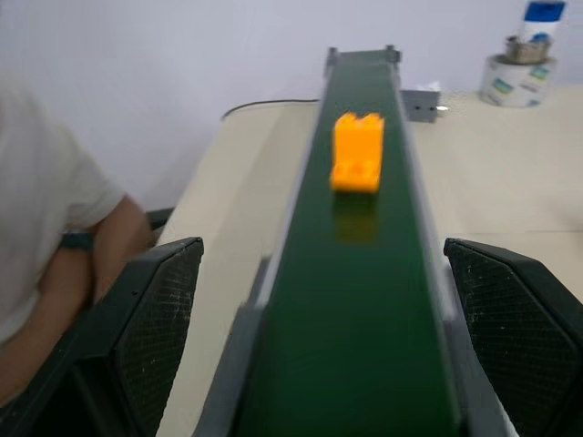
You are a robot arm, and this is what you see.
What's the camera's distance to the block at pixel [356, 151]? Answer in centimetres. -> About 20.8 centimetres.
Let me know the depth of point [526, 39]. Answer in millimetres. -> About 522 millimetres.
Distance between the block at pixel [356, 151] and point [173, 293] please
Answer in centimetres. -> About 15.2 centimetres.
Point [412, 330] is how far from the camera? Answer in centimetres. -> About 13.9 centimetres.
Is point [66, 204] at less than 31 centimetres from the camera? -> No.
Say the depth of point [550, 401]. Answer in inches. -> About 2.5 inches.
